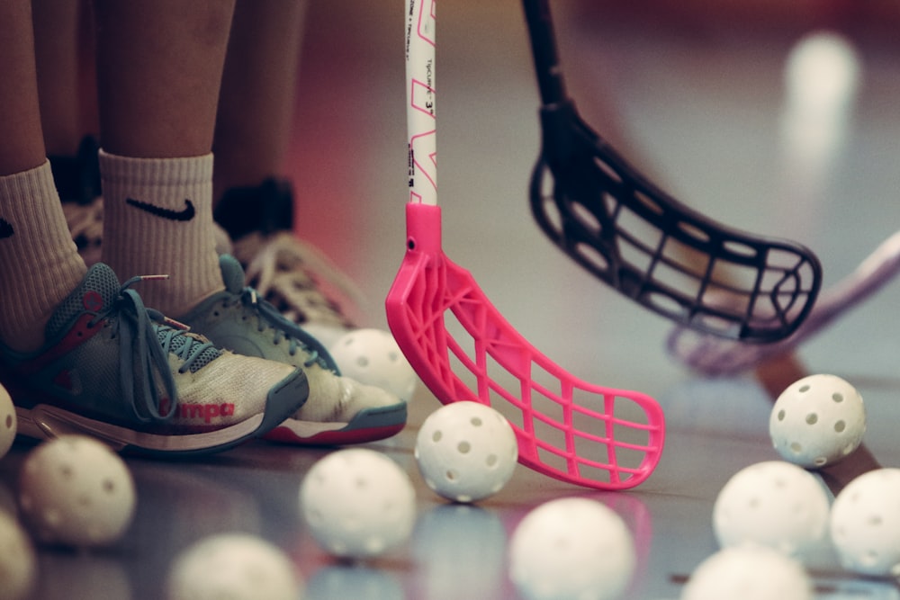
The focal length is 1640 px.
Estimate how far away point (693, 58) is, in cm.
175.8
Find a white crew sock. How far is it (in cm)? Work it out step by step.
Pixel: (161, 228)
Endpoints: (139, 159), (188, 310)
Size in the image = √((188 - 139)² + (310 - 159)²) = 159 px
Real size ≈ 11.6 cm
Depth = focal length × real size / size in the image = 1640 × 11.6 / 159 = 119.6 cm
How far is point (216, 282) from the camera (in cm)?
123.5
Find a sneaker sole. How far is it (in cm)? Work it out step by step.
Pixel: (166, 443)
Endpoints: (21, 434), (301, 405)
Size in the image = √((301 - 21)² + (434 - 405)²) = 281 px
Real size ≈ 19.2 cm
Depth = focal length × real size / size in the image = 1640 × 19.2 / 281 = 112.1 cm
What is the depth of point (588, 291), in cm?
165.9
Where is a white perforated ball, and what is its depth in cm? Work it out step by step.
Pixel: (772, 508)
Endpoints: (713, 507), (828, 509)
Size in the image = √((828 - 713)² + (509 - 507)²) = 115 px
Real size ≈ 6.8 cm
Depth = focal length × real size / size in the image = 1640 × 6.8 / 115 = 97.0 cm
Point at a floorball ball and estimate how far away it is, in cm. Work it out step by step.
Pixel: (76, 492)
Endpoints: (24, 461), (130, 523)
Size in the image = √((130 - 24)² + (523 - 461)²) = 123 px
Real size ≈ 6.9 cm
Depth = focal length × real size / size in the image = 1640 × 6.9 / 123 = 92.0 cm
